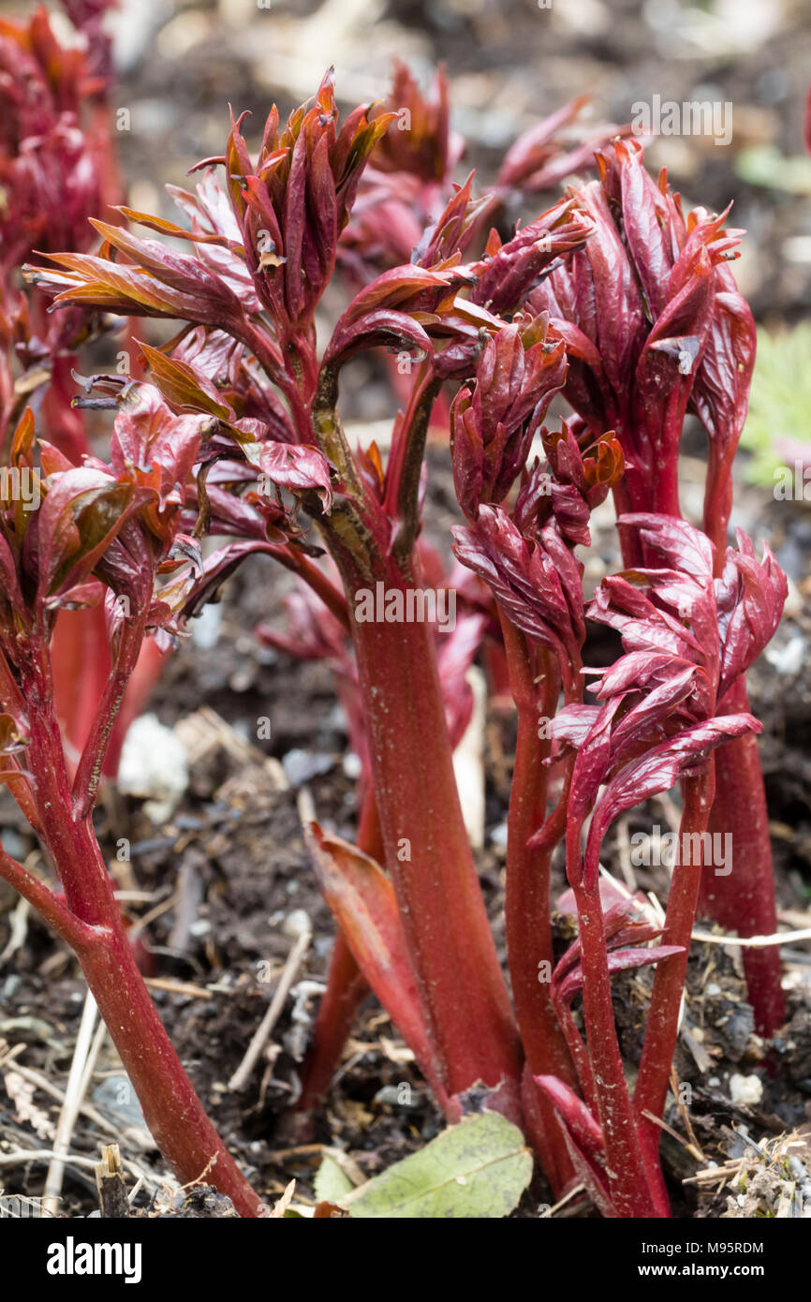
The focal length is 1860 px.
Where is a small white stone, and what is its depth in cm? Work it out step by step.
Position in the image: (154, 767)
Edge pixels: (144, 715), (163, 821)
Span in the image = √((163 − 144)² + (821 − 715)²) = 108 px
Actual span ≈ 2.1 cm
Distance = focal length × actual span ÷ span in the image = 1860 × 2.1 ÷ 108 = 36.2 cm
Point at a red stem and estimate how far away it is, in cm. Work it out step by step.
Position in the image: (536, 904)
Edge pixels: (500, 611), (559, 1192)
Span in the image = √((559 − 500)² + (1192 − 611)²) = 584 px
Actual span ≈ 8.0 cm
Distance = focal length × actual span ÷ span in the image = 1860 × 8.0 ÷ 584 = 25.5 cm
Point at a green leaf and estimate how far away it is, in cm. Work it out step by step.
Position in the image: (452, 1176)
Edge pixels: (346, 1208), (529, 1151)
Span in the image = √((529 − 346)² + (1208 − 1151)²) = 192 px
Actual span ≈ 2.7 cm
Distance = focal length × actual span ÷ span in the image = 1860 × 2.7 ÷ 192 = 26.2 cm
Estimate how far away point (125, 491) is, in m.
0.225
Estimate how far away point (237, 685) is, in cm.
38.8
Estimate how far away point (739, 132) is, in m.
0.510
